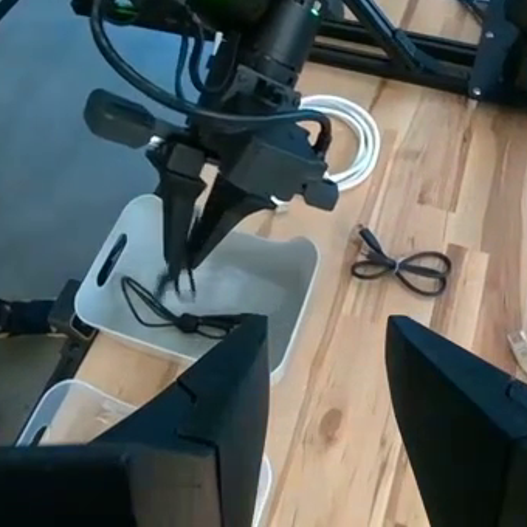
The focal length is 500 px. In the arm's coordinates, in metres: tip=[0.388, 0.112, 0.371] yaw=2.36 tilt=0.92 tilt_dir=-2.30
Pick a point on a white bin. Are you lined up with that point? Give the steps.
White bin: pixel (254, 276)
Where the gripper would land if lowered straight down: (328, 503)
Offset right in the image ≈ -0.069 m
Offset up in the image ≈ 0.215 m
Image right, in the arm's axes = (cos(yaw), sin(yaw)) = (cos(2.36), sin(2.36)) = (-0.710, 0.704)
Image up, in the arm's axes = (-sin(yaw), cos(yaw)) = (-0.704, -0.710)
Move = offset right × image right + offset up × image up = -0.069 × (-0.710, 0.704) + 0.215 × (-0.704, -0.710) = (-0.102, -0.201) m
Target = tip + move = (0.388, 0.112) + (-0.102, -0.201) = (0.286, -0.089) m
Length of the move = √((-0.102)² + (-0.201)²) = 0.225 m
Lined up (within 0.02 m)? 0.225 ≥ 0.02, so no
